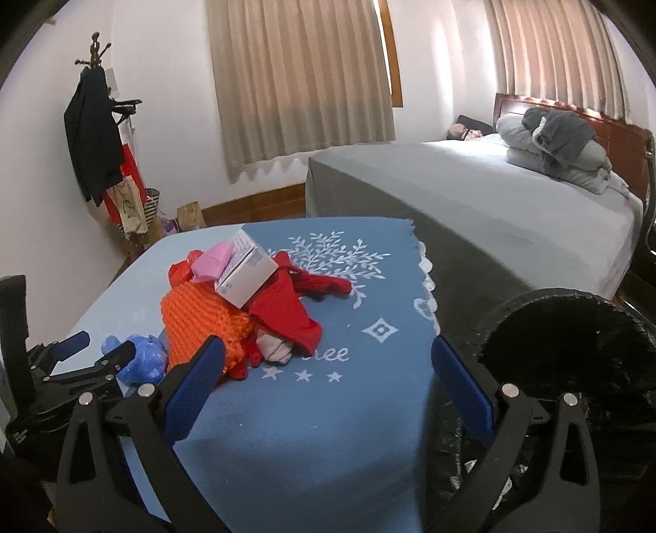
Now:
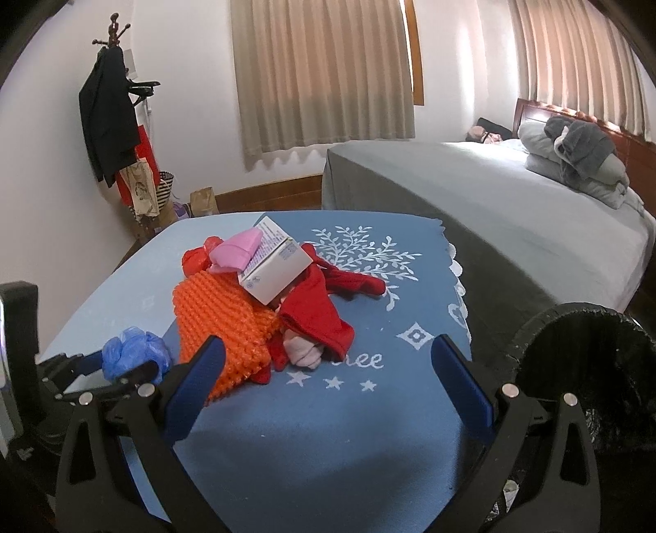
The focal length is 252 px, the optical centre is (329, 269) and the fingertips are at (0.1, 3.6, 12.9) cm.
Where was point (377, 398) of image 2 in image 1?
[343, 388]
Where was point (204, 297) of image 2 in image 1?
[188, 305]
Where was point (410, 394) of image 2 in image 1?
[374, 383]
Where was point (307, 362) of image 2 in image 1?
[277, 357]
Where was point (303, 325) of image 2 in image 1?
[270, 324]
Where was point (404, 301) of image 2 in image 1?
[371, 299]
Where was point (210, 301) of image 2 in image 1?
[193, 308]
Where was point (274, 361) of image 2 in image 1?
[249, 357]
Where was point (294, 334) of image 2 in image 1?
[264, 332]
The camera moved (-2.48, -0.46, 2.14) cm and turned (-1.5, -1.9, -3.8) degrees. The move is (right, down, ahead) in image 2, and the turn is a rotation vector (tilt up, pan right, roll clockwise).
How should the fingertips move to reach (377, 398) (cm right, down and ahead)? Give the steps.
Same point in image 1: (343, 388)
Lens distortion: too large to triangulate
Depth by eye ≈ 16.9 cm
Right of the camera ≈ 3.6 cm
Down from the camera ≈ 9.7 cm
Offset = (right, down, depth) - fingertips = (3.6, 9.7, 16.9) - (0.1, 3.6, 12.9) = (3.5, 6.1, 4.0) cm
Between the fingers? no
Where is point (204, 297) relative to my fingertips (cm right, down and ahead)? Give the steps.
Same point in image 1: (188, 305)
Lens distortion: too large to triangulate
Depth by eye ≈ 22.6 cm
Right of the camera ≈ -12.4 cm
Down from the camera ≈ 2.7 cm
Offset = (right, down, depth) - fingertips = (-12.4, 2.7, 22.6) - (0.1, 3.6, 12.9) = (-12.5, -0.9, 9.7) cm
Between the fingers? no
